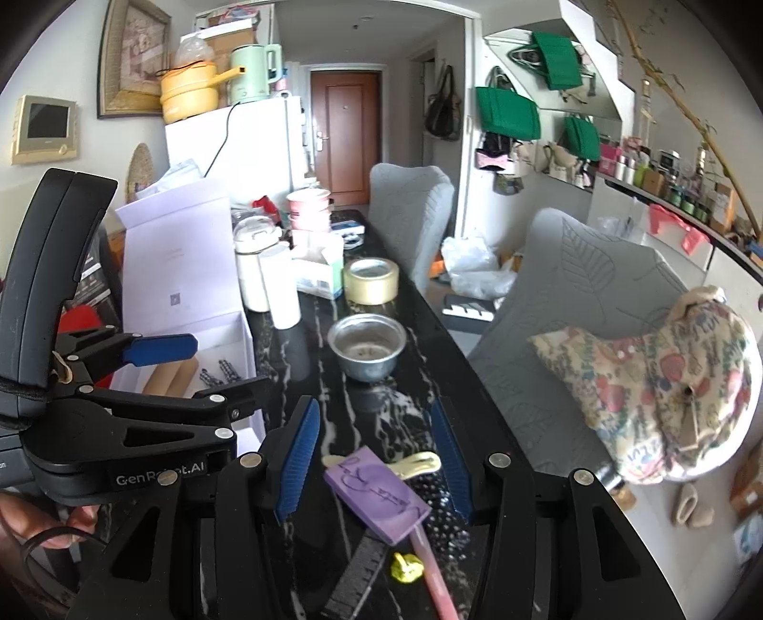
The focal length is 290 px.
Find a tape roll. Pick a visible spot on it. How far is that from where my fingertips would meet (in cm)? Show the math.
Where the fingertips would meet: at (377, 406), depth: about 12.9 cm
Tape roll: at (371, 282), depth: about 50.0 cm
Forward = object depth - fingertip depth = 50.0 - 12.9 = 37.1 cm
Right of the fingertips: about -0.8 cm
Down from the fingertips: about -11.1 cm
Distance = sqrt(forward^2 + right^2 + down^2) = sqrt(37.1^2 + (-0.8)^2 + (-11.1)^2) = 38.7 cm
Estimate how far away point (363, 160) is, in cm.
343.9
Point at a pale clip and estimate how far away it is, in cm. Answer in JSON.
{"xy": [415, 465], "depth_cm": 25.5}
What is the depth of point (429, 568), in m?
0.18
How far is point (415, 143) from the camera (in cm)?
264.8
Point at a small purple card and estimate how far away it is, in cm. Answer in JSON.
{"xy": [376, 496], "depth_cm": 22.0}
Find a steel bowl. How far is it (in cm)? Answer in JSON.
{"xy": [367, 341], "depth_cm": 42.4}
